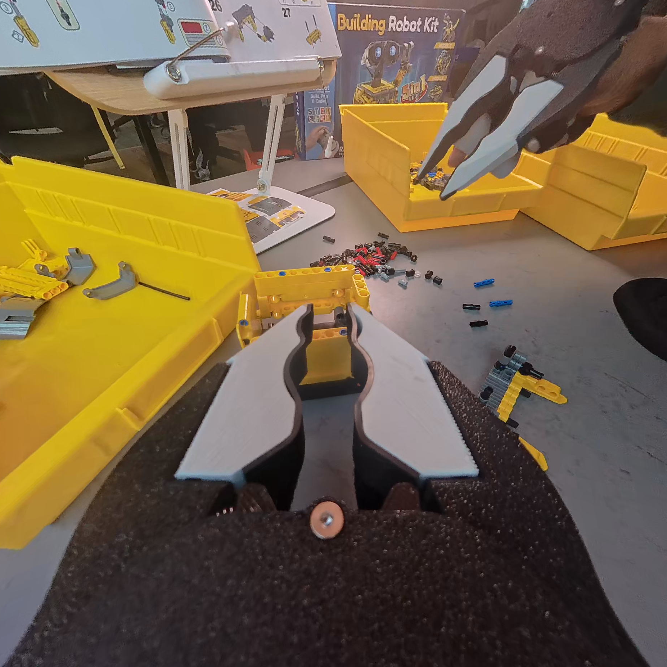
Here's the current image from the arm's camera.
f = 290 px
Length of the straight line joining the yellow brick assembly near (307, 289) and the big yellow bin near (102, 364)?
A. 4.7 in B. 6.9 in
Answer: B. 6.9 in
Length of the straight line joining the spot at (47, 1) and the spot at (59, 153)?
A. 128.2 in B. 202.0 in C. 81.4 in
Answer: C. 81.4 in
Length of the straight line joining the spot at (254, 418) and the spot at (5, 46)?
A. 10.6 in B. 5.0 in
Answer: A. 10.6 in
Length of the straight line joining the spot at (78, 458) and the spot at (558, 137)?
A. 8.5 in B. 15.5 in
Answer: B. 15.5 in
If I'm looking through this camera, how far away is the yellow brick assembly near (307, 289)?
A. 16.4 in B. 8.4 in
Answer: B. 8.4 in
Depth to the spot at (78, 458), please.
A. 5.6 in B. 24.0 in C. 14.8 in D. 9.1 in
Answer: A. 5.6 in
